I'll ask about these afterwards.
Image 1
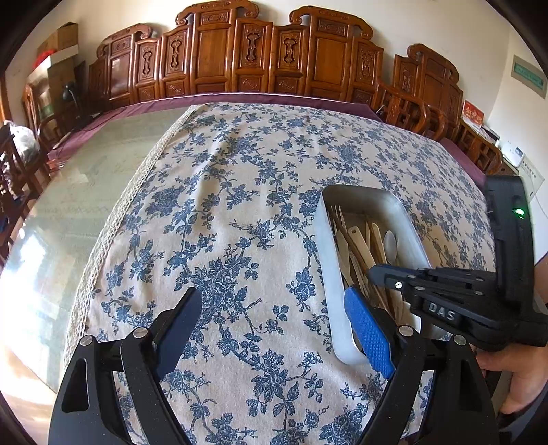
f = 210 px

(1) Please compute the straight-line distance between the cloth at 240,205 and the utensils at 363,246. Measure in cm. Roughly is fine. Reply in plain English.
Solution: The cloth at 240,205 and the utensils at 363,246 sit about 18 centimeters from each other.
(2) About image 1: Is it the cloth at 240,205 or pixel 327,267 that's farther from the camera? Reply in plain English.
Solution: Between pixel 327,267 and the cloth at 240,205, the one that lies farther from the camera is the cloth at 240,205.
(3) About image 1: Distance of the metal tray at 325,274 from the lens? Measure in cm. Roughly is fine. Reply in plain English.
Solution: From the lens, the metal tray at 325,274 is about 22 centimeters away.
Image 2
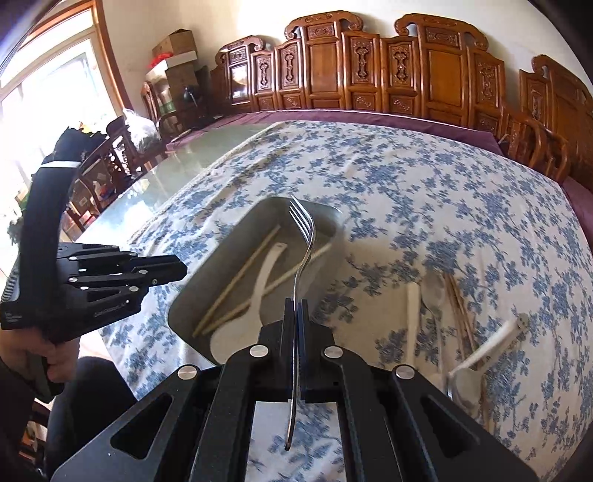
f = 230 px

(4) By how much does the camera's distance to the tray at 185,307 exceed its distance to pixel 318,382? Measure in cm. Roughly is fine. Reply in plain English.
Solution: Depth-wise, the tray at 185,307 exceeds pixel 318,382 by 16 centimeters.
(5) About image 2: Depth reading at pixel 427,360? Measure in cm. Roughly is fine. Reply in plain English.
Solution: In camera coordinates, pixel 427,360 has a depth of 18 centimeters.
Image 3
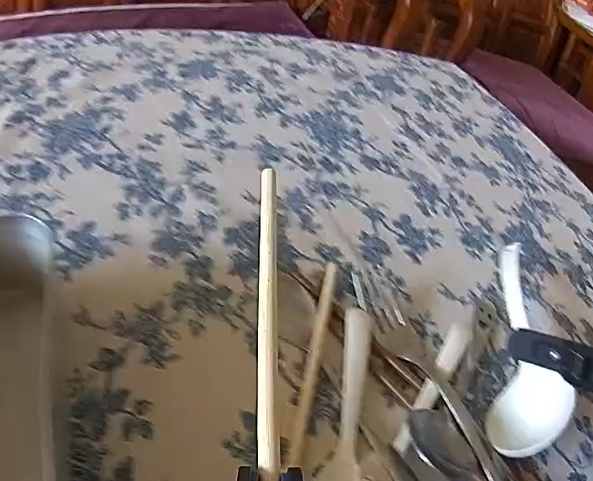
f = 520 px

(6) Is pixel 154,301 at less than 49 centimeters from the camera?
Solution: Yes.
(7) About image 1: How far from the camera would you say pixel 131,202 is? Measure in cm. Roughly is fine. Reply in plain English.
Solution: Measured from the camera, pixel 131,202 is 29 centimeters away.
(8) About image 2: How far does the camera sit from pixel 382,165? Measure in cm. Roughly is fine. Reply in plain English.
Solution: By my estimate, pixel 382,165 is 42 centimeters from the camera.
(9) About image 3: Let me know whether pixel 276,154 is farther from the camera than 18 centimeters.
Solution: Yes.
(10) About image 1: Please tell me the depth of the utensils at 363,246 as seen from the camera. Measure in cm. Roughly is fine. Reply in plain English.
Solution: The camera is separated from the utensils at 363,246 by 24 centimeters.
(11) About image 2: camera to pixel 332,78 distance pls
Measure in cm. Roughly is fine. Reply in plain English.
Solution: The estimated depth of pixel 332,78 from the camera is 107 centimeters.
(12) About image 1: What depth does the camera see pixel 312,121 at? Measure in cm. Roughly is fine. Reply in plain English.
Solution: Seen from the camera, pixel 312,121 lies at a depth of 53 centimeters.
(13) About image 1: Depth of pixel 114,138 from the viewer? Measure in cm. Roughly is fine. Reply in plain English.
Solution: Pixel 114,138 lies at roughly 45 centimeters from the camera.
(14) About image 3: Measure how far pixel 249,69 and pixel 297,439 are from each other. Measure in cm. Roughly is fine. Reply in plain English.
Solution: Pixel 297,439 lies at a distance from pixel 249,69 of about 46 centimeters.
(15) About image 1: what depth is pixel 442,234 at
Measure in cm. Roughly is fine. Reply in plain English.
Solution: The z-distance from the camera to pixel 442,234 is 30 centimeters.
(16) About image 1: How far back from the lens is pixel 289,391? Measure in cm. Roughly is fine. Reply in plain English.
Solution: From where the picture was taken, pixel 289,391 is about 16 centimeters away.
